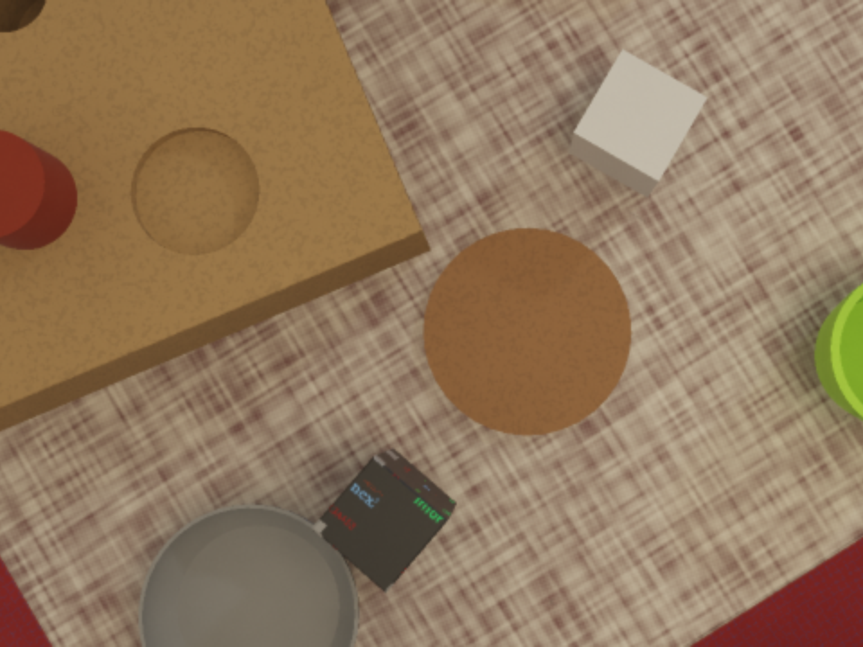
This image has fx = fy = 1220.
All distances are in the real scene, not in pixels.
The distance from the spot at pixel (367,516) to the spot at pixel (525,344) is 124 mm.
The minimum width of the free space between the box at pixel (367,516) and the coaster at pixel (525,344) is 32 mm.
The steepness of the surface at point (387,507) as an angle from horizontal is 0 degrees.
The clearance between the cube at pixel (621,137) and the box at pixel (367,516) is 158 mm.
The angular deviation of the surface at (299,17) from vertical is 90 degrees.
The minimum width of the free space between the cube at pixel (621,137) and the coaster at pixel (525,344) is 34 mm.
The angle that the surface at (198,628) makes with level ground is 0 degrees.
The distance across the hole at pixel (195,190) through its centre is 53 mm.
